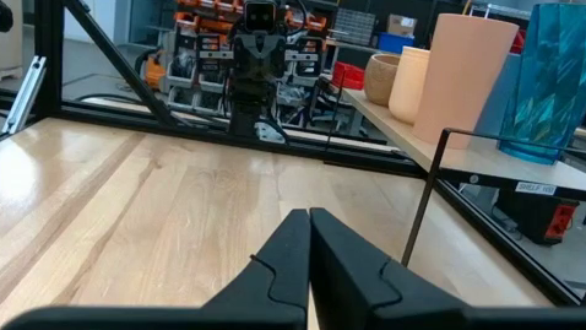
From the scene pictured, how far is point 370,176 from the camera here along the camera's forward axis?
75.2 centimetres

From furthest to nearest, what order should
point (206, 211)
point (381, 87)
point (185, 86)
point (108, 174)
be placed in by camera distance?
1. point (185, 86)
2. point (381, 87)
3. point (108, 174)
4. point (206, 211)

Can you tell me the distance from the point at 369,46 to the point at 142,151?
3.852 metres

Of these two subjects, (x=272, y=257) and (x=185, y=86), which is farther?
(x=185, y=86)

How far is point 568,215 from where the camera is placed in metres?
2.691

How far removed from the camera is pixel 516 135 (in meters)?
0.452

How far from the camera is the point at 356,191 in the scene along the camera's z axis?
0.662m

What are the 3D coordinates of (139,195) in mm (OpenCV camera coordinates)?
(-196, 39, 494)

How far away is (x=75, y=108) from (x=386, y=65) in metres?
0.563

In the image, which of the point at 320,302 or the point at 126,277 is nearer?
the point at 320,302

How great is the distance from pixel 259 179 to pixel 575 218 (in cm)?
329.5

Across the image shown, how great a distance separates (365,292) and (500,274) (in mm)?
517

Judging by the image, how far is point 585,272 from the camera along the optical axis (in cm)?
244.2

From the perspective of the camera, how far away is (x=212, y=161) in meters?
0.661

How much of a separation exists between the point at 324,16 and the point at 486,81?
6.917 ft

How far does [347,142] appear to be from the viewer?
872 millimetres

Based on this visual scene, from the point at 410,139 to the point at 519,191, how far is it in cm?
11.4

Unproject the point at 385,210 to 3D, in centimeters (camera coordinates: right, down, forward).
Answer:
(14.0, 6.9, 61.7)

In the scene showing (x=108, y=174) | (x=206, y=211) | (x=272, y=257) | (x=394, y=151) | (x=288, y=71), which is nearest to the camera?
(x=272, y=257)

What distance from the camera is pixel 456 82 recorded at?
1.336ft

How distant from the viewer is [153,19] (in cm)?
480.7

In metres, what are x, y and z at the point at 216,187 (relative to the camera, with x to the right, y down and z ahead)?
(-0.111, 0.032, 0.566)

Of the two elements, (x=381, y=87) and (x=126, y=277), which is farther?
(x=381, y=87)
